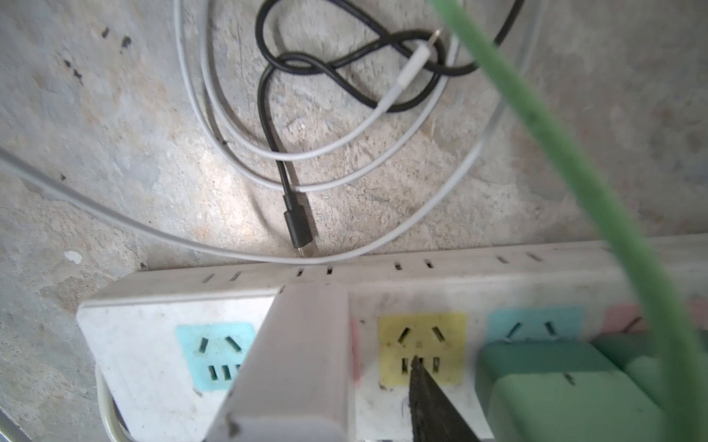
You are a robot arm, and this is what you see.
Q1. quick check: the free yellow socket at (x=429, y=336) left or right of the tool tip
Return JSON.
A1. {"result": "right"}

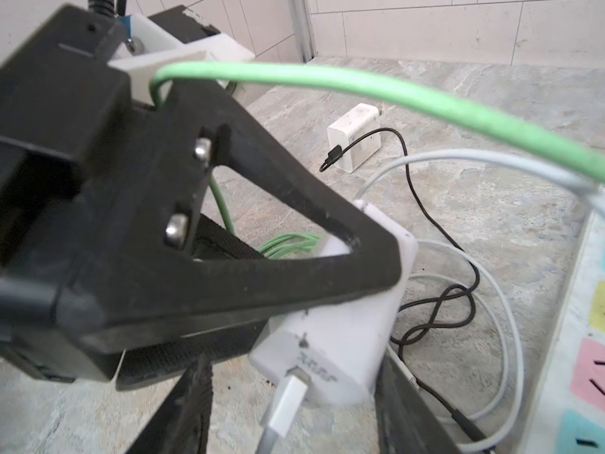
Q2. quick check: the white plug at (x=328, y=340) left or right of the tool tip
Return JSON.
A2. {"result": "right"}

